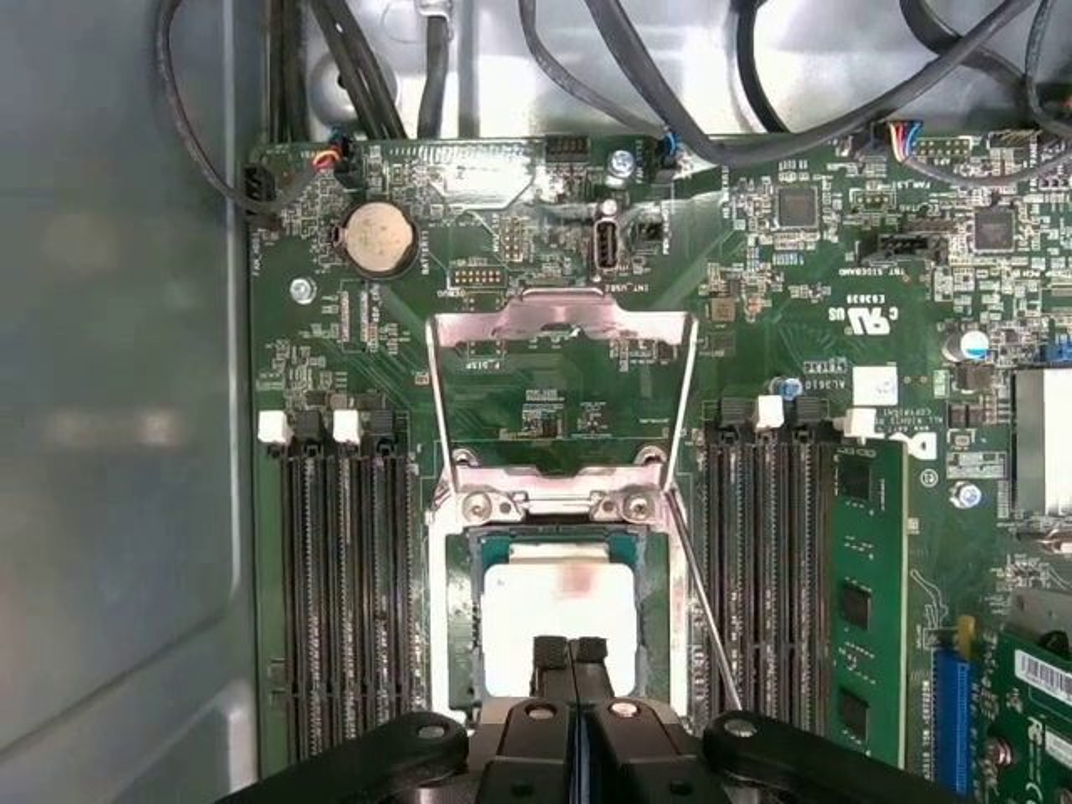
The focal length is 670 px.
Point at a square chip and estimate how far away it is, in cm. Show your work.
Position in the image: (995, 221)
Opposite edges: (994, 206), (994, 250)
Apparent size = 250 - 206 = 44 px
Physical size ≈ 1.3 cm
Depth = focal length · physical size / apparent size = 670 · 1.3 / 44 = 19.8 cm
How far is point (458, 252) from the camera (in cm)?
19.6
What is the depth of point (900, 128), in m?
0.17
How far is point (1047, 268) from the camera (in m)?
0.19
